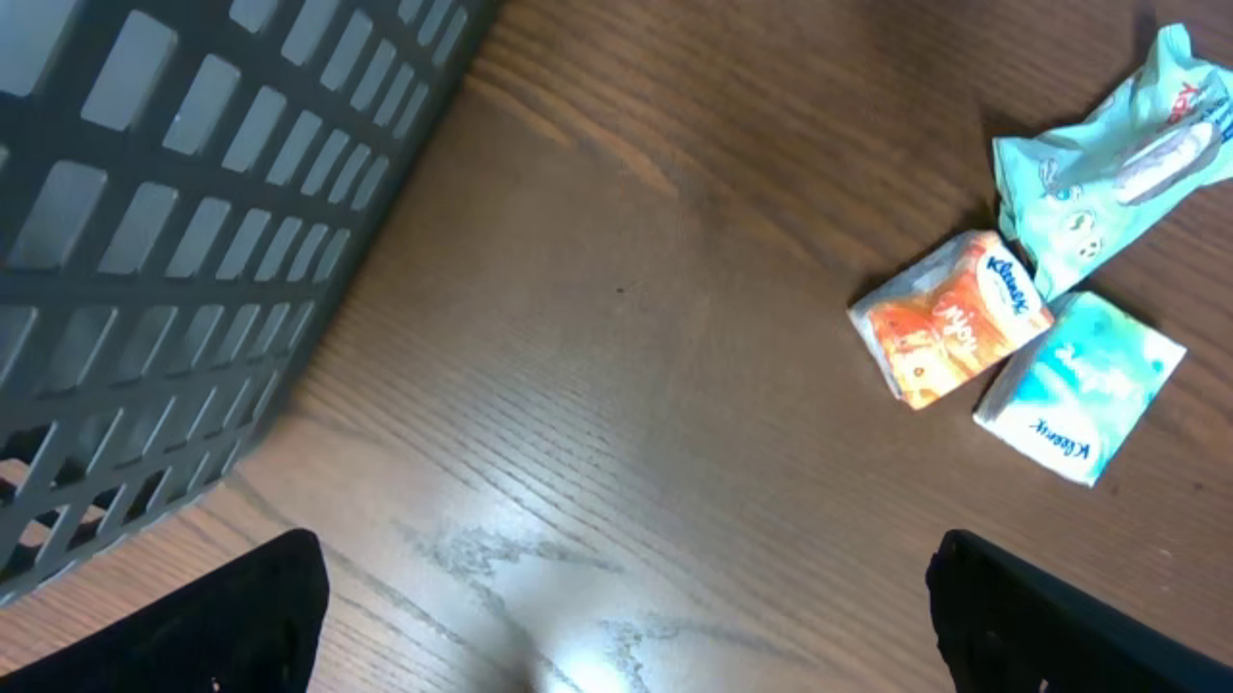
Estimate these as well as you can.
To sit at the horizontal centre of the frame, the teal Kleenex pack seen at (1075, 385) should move left.
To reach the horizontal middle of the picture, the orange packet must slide left.
